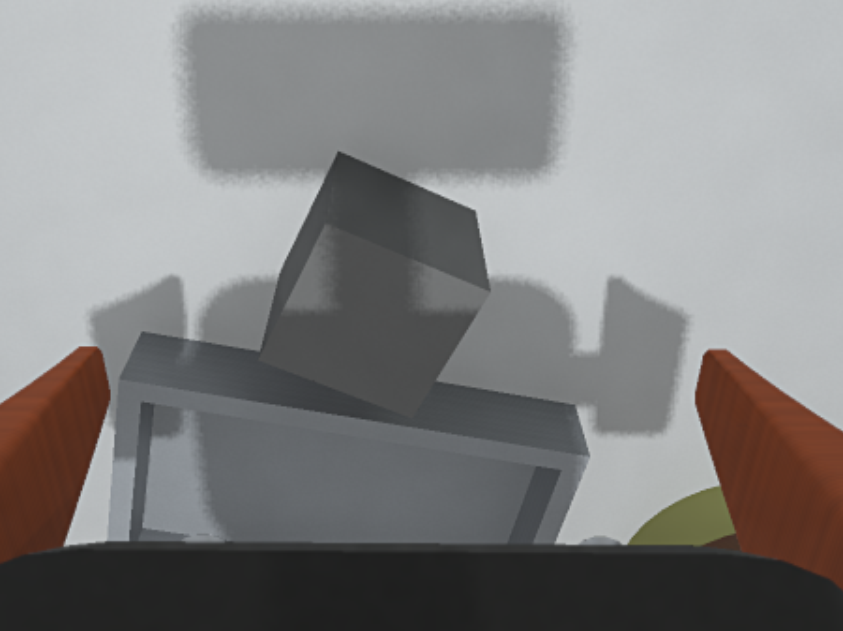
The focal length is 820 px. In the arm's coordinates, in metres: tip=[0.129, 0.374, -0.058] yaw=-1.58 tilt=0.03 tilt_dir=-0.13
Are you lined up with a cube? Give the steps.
Cube: at (377, 287)
Going straight down, the gripper lands at: (400, 286)
Error right in the image: about -0.004 m
Error up in the image: about 0.000 m
Image right, in the arm's axes = (cos(yaw), sin(yaw)) = (cos(-1.58), sin(-1.58)) = (-0.009, -1.000)
Image up, in the arm's axes = (-sin(yaw), cos(yaw)) = (1.000, -0.009)
Move = error right * image right + error up * image up = -0.004 * (-0.009, -1.000) + 0.000 * (1.000, -0.009) = (0.000, 0.004) m
Target = tip + move = (0.129, 0.374) + (0.000, 0.004) = (0.129, 0.378) m
Length of the move = sqrt(0.000^2 + 0.004^2) = 0.004 m
Lined up (within 0.02 m)? 0.004 < 0.02, so yes
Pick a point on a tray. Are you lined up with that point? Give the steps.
Tray: at (323, 470)
Going straight down, the gripper lands at: (400, 286)
Error right in the image: about -0.018 m
Error up in the image: about -0.073 m
Image right, in the arm's axes = (cos(yaw), sin(yaw)) = (cos(-1.58), sin(-1.58)) = (-0.009, -1.000)
Image up, in the arm's axes = (-sin(yaw), cos(yaw)) = (1.000, -0.009)
Move = error right * image right + error up * image up = -0.018 * (-0.009, -1.000) + (-0.073) * (1.000, -0.009) = (-0.073, 0.019) m
Target = tip + move = (0.129, 0.374) + (-0.073, 0.019) = (0.056, 0.393) m
Length of the move = sqrt((-0.073)^2 + 0.019^2) = 0.075 m
Lined up (within 0.02 m)? 0.075 >= 0.02, so no
